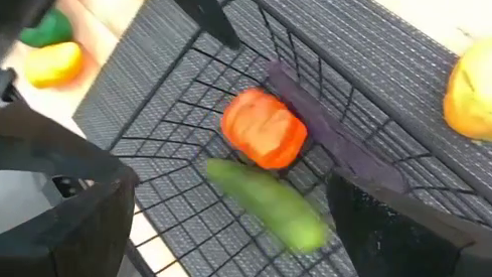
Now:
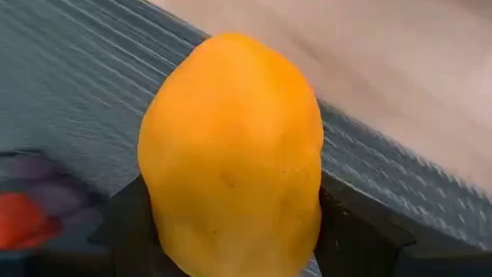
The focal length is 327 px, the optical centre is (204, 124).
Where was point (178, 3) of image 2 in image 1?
out of view
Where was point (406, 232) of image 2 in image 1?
on the gripper
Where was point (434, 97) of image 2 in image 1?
out of view
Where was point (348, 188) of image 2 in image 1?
on the gripper
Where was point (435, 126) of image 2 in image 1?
out of view
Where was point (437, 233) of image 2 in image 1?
on the gripper
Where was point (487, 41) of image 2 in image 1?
out of view
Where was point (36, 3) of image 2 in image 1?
out of view
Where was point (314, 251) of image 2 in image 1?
on the gripper
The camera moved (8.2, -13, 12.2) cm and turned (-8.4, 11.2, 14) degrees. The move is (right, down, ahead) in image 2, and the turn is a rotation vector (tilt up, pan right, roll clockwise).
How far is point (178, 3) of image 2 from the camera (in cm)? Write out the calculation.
Same point in image 1: out of view, so can't triangulate
Depth by eye ~ 18.0 cm
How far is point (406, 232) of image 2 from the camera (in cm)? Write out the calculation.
Same point in image 1: it moves with the camera, so can't triangulate
Depth by eye ~ 6.4 cm
